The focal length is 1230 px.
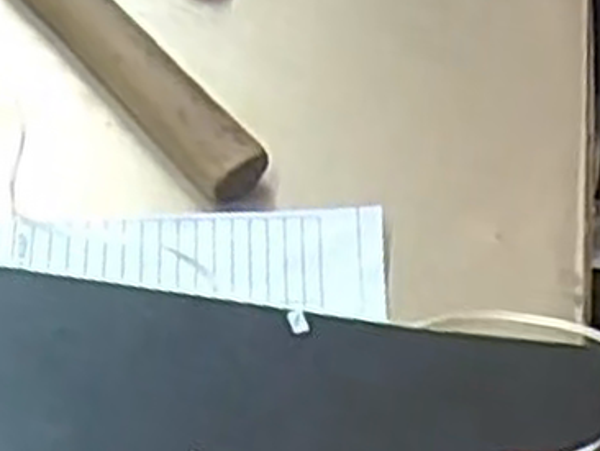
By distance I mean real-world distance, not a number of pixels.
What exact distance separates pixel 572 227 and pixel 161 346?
0.16m

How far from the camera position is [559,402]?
36.2 centimetres

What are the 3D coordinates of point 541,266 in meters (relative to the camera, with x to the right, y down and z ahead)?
(0.082, 0.014, 0.418)

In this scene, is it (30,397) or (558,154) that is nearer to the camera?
(30,397)

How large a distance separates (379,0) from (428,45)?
28 mm

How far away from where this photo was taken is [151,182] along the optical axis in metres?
0.42

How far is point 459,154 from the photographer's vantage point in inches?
17.69

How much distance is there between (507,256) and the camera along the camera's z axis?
42.1 cm

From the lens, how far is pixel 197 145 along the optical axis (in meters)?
0.42

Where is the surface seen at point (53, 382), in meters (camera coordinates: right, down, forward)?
(-0.072, 0.046, 0.356)

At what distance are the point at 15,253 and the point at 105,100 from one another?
7.0cm

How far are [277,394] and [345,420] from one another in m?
0.02

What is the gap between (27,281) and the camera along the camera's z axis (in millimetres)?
375

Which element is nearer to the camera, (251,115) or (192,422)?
(192,422)

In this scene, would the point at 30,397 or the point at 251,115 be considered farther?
the point at 251,115

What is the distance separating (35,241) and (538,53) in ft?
0.71

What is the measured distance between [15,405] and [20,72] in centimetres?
14.7

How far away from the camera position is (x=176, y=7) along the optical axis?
0.47 metres

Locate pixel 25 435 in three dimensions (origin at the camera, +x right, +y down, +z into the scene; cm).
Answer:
(-7.8, 5.9, 34.5)

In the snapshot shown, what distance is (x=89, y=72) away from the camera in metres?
0.44

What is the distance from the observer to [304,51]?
0.47m
